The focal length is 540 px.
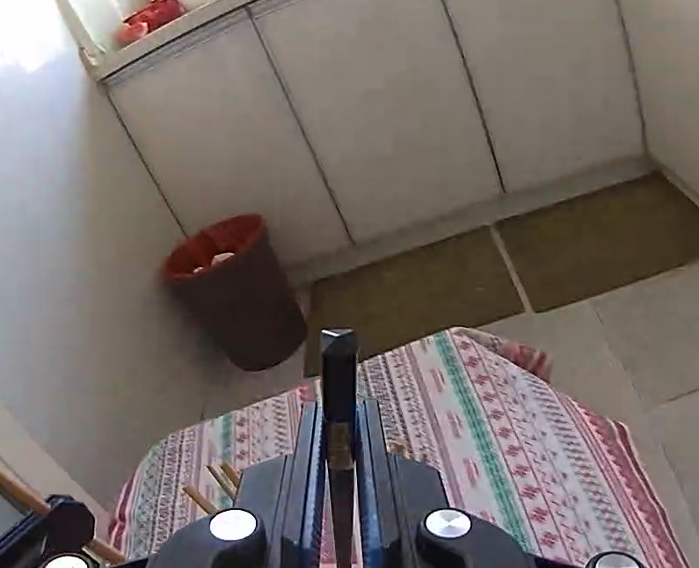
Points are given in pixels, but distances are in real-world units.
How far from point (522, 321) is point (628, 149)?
1.868 feet

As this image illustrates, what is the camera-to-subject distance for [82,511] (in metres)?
0.170

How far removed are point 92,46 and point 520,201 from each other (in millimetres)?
1116

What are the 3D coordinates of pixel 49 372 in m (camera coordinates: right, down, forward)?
(-0.476, 0.140, 0.760)

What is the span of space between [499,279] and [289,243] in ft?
1.761

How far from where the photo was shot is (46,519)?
0.525 feet

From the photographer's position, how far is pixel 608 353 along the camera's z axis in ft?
2.914

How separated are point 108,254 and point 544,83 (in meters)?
1.023

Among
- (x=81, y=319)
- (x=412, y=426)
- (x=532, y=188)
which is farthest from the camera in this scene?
(x=532, y=188)

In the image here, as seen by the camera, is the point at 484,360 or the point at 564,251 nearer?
the point at 484,360

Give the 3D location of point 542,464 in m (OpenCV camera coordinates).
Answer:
(0.189, 0.176, 0.487)

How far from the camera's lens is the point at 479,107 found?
1.173 meters

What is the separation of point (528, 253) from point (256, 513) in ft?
4.021

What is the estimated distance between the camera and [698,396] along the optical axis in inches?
28.63

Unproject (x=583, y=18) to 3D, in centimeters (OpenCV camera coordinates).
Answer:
(52.8, -59.7, 103.5)

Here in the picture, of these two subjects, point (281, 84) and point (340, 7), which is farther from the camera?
point (281, 84)

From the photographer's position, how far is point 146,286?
3.669ft

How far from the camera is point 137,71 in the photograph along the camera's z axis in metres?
1.126

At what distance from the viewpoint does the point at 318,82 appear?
1.147 metres

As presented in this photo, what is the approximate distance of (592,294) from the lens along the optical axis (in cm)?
102.5

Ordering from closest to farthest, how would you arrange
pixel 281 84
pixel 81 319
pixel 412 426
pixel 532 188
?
pixel 412 426 → pixel 81 319 → pixel 281 84 → pixel 532 188

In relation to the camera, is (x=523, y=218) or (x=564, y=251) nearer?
(x=564, y=251)

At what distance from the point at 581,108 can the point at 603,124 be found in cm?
7.5
